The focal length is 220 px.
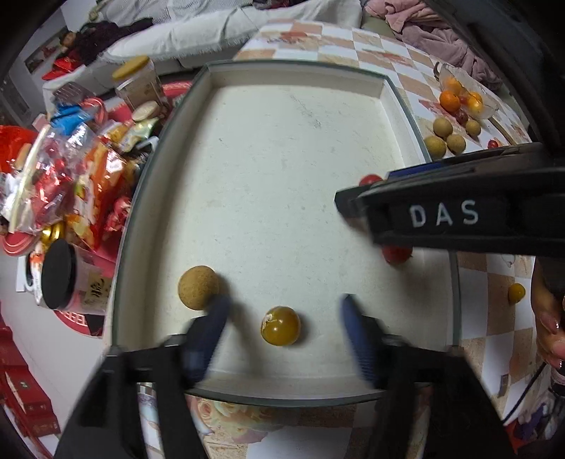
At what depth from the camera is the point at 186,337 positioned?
0.08 metres

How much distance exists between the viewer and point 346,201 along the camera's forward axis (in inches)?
5.05

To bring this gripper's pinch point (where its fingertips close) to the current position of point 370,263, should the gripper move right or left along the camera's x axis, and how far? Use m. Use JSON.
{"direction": "right", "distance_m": 0.058}

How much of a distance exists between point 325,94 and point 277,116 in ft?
0.23

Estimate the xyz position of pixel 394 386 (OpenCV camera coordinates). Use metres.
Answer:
(0.035, 0.046, 0.051)

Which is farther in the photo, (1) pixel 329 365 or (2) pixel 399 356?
(1) pixel 329 365

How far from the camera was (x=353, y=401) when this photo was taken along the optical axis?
84 millimetres

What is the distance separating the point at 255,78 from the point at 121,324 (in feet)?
0.87

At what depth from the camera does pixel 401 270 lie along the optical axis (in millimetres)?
137

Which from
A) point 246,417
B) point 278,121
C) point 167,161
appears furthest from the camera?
point 278,121

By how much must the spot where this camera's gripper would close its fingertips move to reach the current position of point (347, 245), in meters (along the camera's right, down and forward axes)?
(0.042, -0.032, 0.011)

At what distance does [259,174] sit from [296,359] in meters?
0.13

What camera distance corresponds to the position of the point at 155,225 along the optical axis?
0.14 metres

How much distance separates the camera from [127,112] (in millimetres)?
478

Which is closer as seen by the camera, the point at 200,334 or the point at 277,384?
the point at 200,334

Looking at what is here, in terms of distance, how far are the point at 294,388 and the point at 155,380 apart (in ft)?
0.26

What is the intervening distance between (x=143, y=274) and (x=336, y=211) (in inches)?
5.51

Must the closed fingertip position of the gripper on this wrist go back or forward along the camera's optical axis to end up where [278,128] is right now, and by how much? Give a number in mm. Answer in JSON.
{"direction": "forward", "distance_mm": 44}

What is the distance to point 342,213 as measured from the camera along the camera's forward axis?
0.14 m

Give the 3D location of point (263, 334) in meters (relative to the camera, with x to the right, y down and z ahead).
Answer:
(-0.011, 0.050, 0.109)

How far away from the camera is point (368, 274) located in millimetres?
136

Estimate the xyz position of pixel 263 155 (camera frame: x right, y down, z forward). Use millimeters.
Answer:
(-17, -69, 164)

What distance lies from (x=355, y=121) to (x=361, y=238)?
0.12 meters

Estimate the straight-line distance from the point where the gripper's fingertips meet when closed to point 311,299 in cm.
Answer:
1.7

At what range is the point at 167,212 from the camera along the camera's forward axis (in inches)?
5.72

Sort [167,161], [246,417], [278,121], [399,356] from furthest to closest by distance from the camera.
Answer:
1. [278,121]
2. [167,161]
3. [246,417]
4. [399,356]

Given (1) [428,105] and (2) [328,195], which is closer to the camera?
(2) [328,195]
